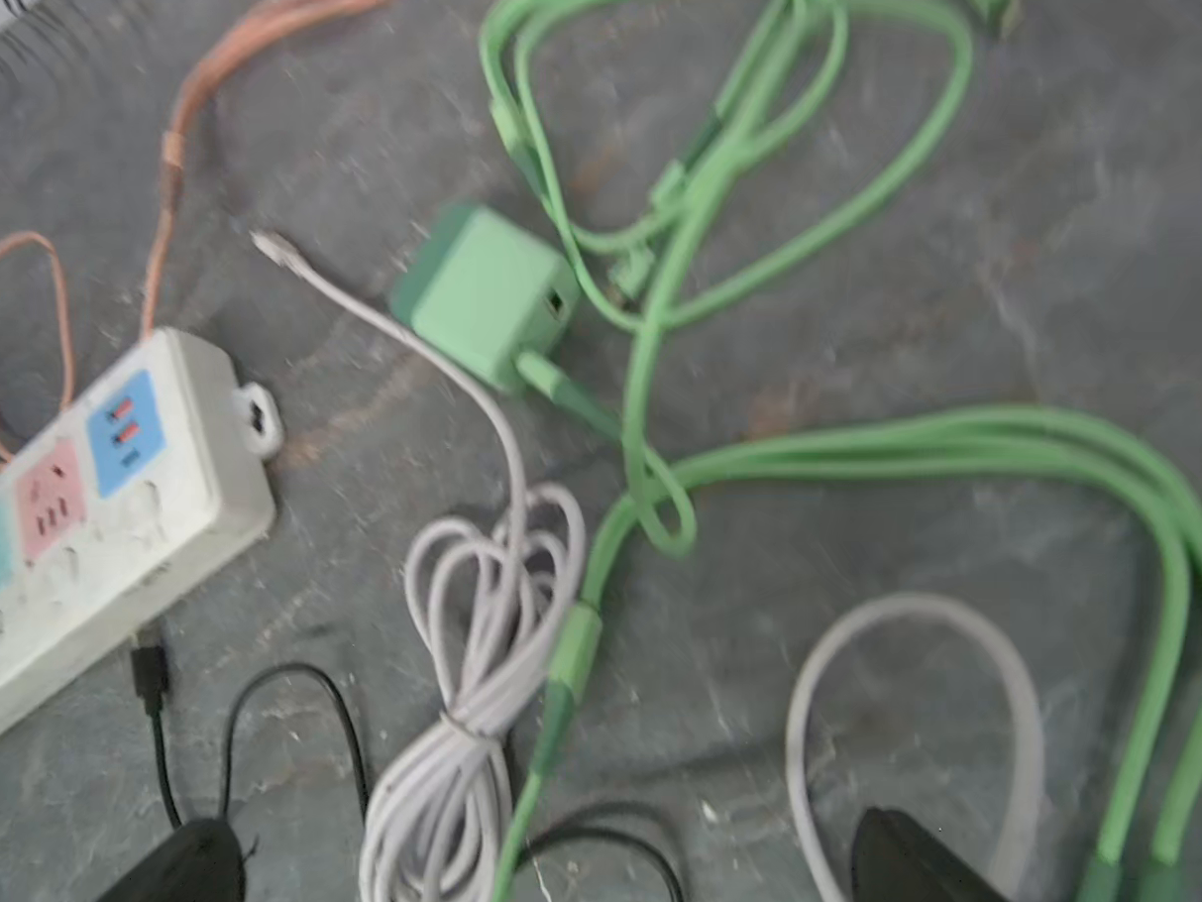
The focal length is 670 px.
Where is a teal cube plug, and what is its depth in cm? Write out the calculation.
Location: (490, 286)
Edges: (417, 253), (558, 339)
Size in the image = √((558 − 417)² + (339 − 253)²) = 165 px
Physical size ≈ 5.2 cm
Distance = focal length × physical size / size in the image = 670 × 5.2 / 165 = 21.1 cm
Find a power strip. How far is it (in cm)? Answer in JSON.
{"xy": [133, 498], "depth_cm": 23.0}
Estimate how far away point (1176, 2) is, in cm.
16.3
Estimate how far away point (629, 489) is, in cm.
18.8
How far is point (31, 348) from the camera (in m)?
0.327
